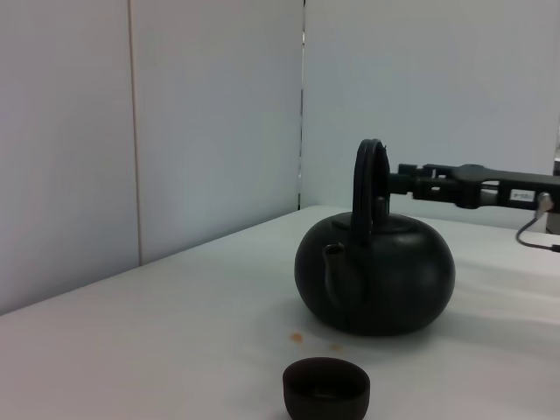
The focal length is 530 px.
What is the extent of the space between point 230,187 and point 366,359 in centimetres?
41.1

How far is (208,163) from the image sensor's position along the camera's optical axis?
0.71 m

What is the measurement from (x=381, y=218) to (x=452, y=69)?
1.468ft

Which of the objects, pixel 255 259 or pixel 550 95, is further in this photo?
pixel 550 95

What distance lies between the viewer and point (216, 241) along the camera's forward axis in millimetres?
723

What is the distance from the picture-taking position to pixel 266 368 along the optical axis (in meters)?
0.39

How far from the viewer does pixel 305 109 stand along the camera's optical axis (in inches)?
35.95

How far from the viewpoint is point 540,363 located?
1.299ft

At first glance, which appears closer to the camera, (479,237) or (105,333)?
(105,333)

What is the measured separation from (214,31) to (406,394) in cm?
50.5

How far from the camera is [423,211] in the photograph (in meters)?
0.87

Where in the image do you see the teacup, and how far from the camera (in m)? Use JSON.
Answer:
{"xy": [325, 388], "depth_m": 0.330}

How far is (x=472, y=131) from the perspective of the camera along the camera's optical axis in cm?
79.8

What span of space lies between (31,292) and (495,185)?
0.43m

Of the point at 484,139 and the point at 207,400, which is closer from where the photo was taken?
the point at 207,400

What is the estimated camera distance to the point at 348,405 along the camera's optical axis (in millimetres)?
294

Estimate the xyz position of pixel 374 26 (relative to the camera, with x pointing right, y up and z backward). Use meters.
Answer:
(0.154, 0.286, -0.828)

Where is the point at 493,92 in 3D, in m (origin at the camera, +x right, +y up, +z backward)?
(0.315, 0.172, -0.771)
